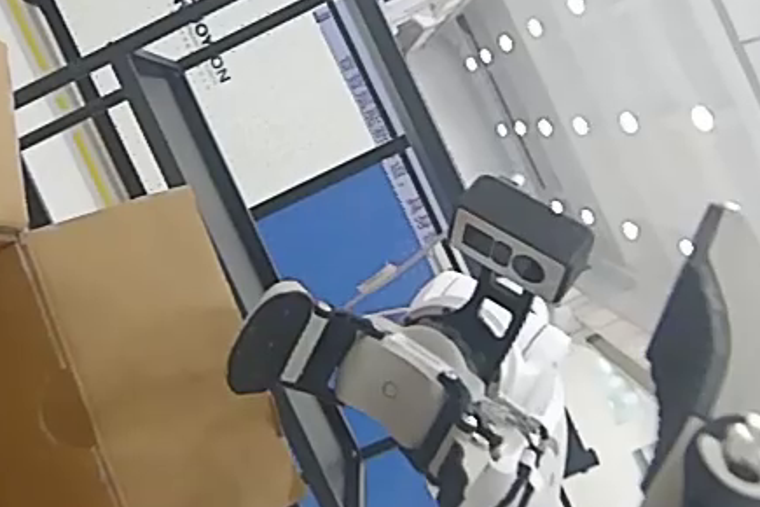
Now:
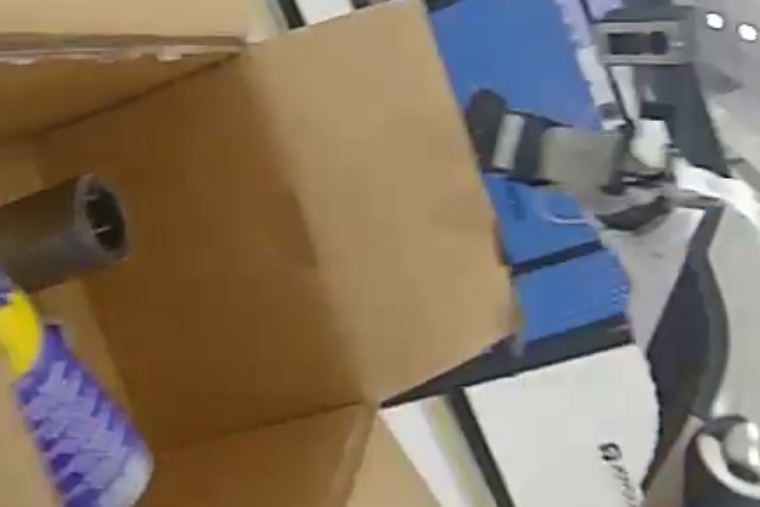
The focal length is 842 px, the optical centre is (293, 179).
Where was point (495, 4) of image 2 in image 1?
[344, 198]
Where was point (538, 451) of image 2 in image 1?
out of view
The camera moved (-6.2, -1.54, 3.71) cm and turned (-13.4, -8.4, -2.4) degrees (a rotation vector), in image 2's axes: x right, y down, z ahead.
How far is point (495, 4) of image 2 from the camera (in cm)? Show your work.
In image 1: (344, 198)
Lens distortion: small
Without the rotation = (344, 198) rotated by (13.4, 8.4, 2.4) degrees = (476, 1)
Disparity in x = 476 - 495 = -19 px
Pixels from centre = 476 - 293 = 183 px
Depth = (focal length × move right - pixels from centre × move ahead) / disparity = (842 × (-6.2) - 183 × 3.71) / (-19) = (-5220.4 - 678.93) / (-19) = -5899.33 / (-19) = 310.5 cm
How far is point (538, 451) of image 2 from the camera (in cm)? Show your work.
In image 1: out of view, so can't triangulate
Estimated depth ≈ 357.3 cm
